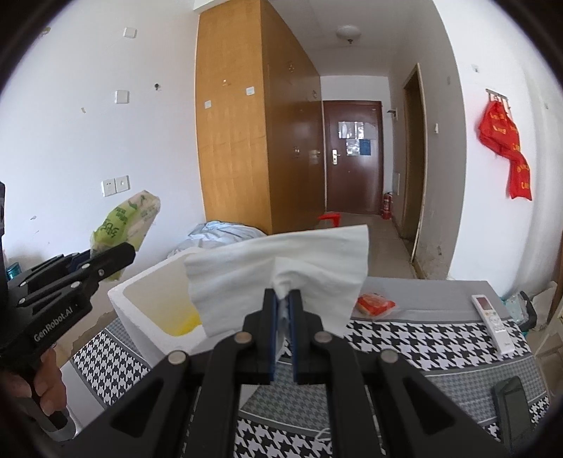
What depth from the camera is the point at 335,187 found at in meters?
3.684

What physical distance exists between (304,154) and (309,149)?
318 millimetres

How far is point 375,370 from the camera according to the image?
0.206 feet

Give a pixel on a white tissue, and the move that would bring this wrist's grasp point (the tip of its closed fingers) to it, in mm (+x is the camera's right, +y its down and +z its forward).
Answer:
[281, 267], offset (-1, -21, -8)

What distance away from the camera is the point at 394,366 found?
0.059 m

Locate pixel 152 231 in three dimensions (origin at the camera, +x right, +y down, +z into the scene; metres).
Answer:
(-0.818, -0.049, 1.193)

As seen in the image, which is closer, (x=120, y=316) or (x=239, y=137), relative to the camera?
(x=120, y=316)

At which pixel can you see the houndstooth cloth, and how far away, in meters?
(405, 348), 0.292 meters

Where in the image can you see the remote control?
(492, 317)

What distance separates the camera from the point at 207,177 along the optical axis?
1558 millimetres

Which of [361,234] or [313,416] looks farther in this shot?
[313,416]

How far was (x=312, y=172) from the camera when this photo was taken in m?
2.676

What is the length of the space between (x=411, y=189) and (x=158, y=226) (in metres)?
2.674

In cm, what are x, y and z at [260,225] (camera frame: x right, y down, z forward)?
(-15.1, -10.5, 156.1)

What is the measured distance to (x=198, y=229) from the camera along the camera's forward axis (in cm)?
158.8

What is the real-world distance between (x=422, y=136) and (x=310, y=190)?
5.261ft

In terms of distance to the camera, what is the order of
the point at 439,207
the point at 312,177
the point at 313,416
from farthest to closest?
1. the point at 312,177
2. the point at 439,207
3. the point at 313,416

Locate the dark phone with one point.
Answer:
[510, 409]

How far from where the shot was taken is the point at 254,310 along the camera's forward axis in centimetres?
12.8

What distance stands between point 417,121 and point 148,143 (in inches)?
106.68

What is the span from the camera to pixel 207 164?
1.513 metres
